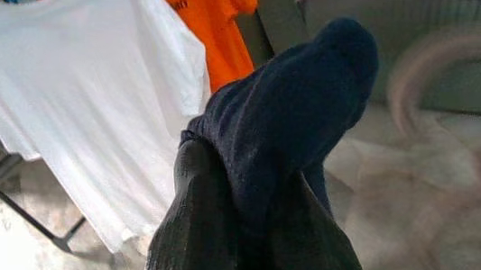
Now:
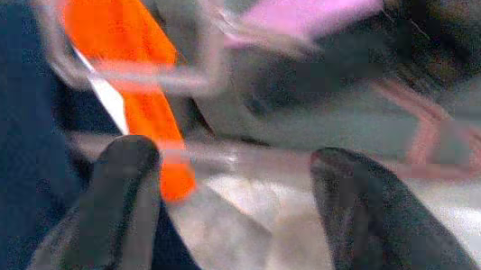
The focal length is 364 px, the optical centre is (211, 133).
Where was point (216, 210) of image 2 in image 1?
hidden
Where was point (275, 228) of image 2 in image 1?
[358, 185]
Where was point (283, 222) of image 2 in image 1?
[366, 177]
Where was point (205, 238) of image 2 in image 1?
hidden
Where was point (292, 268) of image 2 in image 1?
[374, 224]
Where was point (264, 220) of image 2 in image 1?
[345, 173]
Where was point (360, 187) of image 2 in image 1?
on the gripper
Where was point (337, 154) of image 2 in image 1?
on the gripper
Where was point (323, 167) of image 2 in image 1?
on the gripper
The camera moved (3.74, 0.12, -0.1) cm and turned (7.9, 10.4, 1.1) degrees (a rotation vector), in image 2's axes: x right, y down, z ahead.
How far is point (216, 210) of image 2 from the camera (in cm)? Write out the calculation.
Same point in image 1: hidden, so can't triangulate
Depth by eye ~ 105.3 cm
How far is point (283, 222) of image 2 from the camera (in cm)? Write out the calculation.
Same point in image 1: (366, 177)
Lens distortion: small
Without the rotation = (366, 177) rotated by (-7.9, -10.4, -1.1) degrees = (297, 223)
Shift in x = 297 - 283 = 14 px
Pixels from centre = 297 - 211 = 86 px
Depth = (focal length * move right - pixels from centre * move ahead) / shift = (364 * 3.74 - 86 * (-0.1)) / 14 = (1361.36 - (-8.6)) / 14 = 1369.96 / 14 = 97.9 cm
